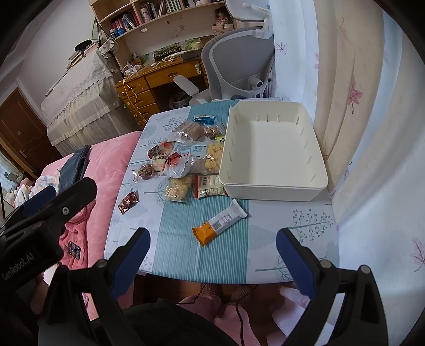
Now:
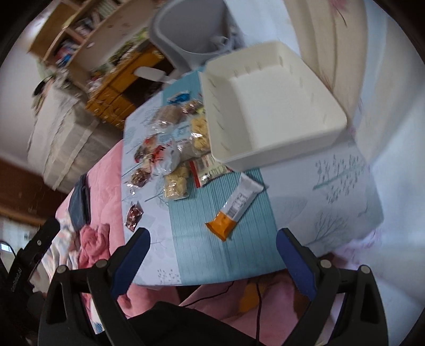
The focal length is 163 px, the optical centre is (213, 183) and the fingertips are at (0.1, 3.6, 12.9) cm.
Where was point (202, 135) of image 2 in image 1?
[214, 159]
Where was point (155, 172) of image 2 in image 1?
[166, 172]
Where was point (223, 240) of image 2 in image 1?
[201, 245]
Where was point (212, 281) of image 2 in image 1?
[180, 277]
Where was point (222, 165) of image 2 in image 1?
[221, 188]
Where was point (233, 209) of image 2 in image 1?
[218, 223]
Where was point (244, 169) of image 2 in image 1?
[236, 196]
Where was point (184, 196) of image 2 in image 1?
[181, 201]
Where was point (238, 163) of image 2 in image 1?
[235, 189]
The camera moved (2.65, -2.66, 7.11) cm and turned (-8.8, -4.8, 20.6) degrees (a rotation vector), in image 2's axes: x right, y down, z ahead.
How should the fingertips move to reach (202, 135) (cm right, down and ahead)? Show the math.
Match in image 1: (214, 159)
Lens distortion: small
Corrected for the turn = (214, 159) rotated by (8.8, 4.8, -20.6) degrees = (214, 132)
Disparity in x = 214 - 202 = 12 px
Pixels from centre = 214 - 213 = 1 px
Depth = (focal length × move right - pixels from centre × move ahead) / disparity = (163 × 2.65 - 1 × 7.11) / 12 = (431.95 - 7.11) / 12 = 424.84 / 12 = 35.4 cm
Right of the camera ≈ -2.5 cm
Down from the camera ≈ -10.7 cm
Offset = (right, down, depth) - fingertips = (-2.5, -10.7, 35.4) - (0.1, 3.6, 12.9) = (-2.6, -14.3, 22.5) cm
Would the fingertips close on that exact spot? no
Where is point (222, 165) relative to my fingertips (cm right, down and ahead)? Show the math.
Match in image 1: (221, 188)
Lens distortion: small
Corrected for the turn = (221, 188) rotated by (8.8, 4.8, -20.6) degrees = (231, 158)
Disparity in x = 231 - 222 = 9 px, too small to triangulate
Depth by eye ≈ 33.5 cm
Right of the camera = (x - centre x) × depth / focal length = (222 - 213) × 33.5 / 163 = 1.8 cm
Down from the camera = (y - centre y) × depth / focal length = (165 - 183) × 33.5 / 163 = -3.7 cm
Offset = (right, down, depth) - fingertips = (1.8, -3.7, 33.5) - (0.1, 3.6, 12.9) = (1.7, -7.3, 20.6) cm
Would the fingertips close on that exact spot? no
